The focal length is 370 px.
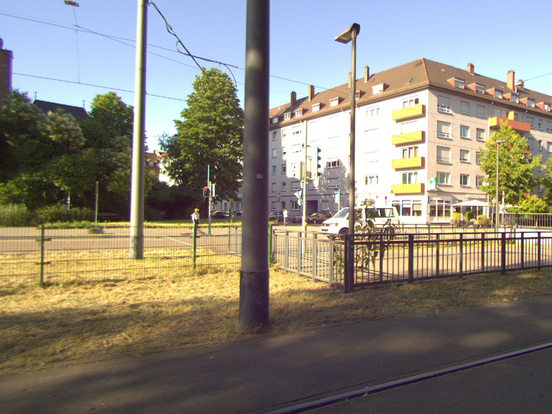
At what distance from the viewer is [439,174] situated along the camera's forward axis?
42675mm

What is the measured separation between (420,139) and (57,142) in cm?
3549

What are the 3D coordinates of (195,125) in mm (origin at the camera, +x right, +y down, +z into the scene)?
(-8134, -8014, 39248)

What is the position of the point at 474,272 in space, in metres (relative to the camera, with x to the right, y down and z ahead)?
(3.77, 1.20, 6.78)

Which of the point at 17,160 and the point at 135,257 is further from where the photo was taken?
the point at 17,160

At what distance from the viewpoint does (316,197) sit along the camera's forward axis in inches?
2195

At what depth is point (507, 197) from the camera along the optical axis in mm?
33681

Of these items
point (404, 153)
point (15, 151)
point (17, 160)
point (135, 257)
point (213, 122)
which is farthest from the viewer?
point (404, 153)

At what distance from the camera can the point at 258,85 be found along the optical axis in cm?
444

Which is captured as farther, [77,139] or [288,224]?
[77,139]

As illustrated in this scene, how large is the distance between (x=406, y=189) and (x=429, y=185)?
115 inches

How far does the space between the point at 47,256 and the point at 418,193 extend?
40029mm

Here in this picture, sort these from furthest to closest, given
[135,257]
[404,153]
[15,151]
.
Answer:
[404,153] > [15,151] > [135,257]

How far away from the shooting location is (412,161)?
4160cm

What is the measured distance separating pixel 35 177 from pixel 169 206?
14257 millimetres

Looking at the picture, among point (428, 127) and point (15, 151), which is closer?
point (15, 151)

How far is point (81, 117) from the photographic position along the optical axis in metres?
31.2

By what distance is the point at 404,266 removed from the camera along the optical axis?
6.81m

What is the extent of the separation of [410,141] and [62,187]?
1375 inches

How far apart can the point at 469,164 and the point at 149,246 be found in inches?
1728

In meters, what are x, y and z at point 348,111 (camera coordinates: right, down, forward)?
(1.31, -1.63, 6.56)

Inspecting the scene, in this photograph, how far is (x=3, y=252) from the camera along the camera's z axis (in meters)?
8.21

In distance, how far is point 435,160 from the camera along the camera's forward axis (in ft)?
137
